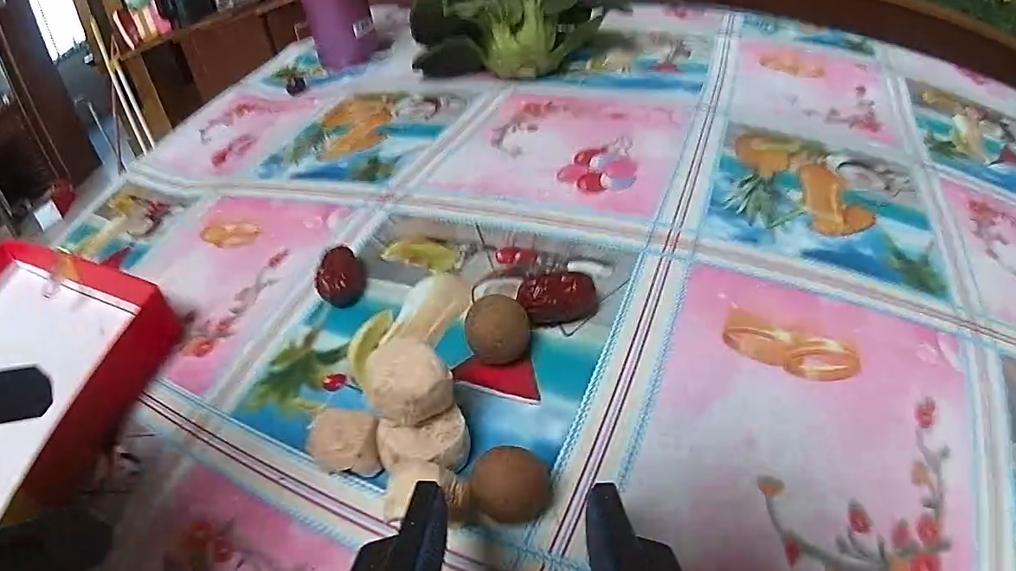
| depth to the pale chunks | 15 centimetres |
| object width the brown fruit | 2 centimetres |
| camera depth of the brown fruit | 14 centimetres |
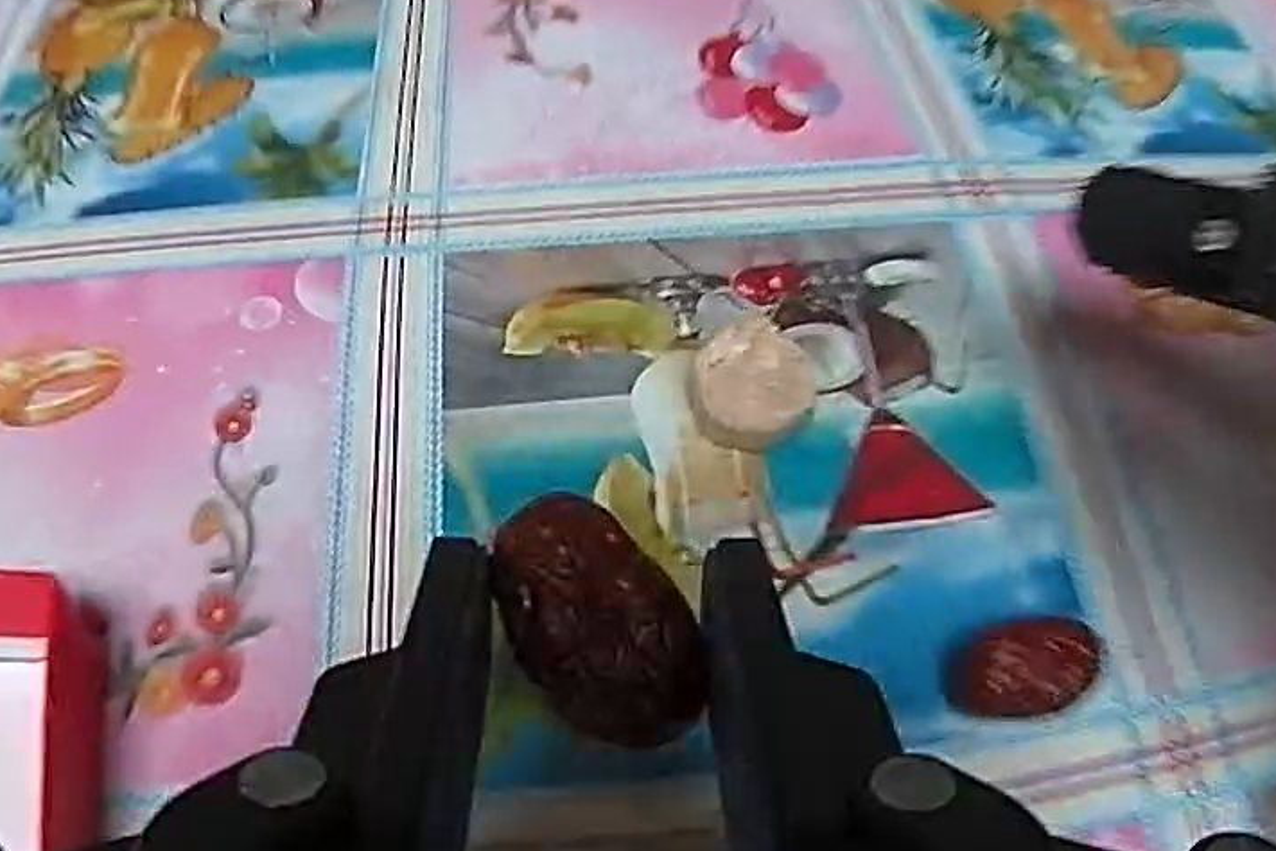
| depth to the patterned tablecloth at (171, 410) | 23 centimetres |
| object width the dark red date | 2 centimetres |
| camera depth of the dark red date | 11 centimetres |
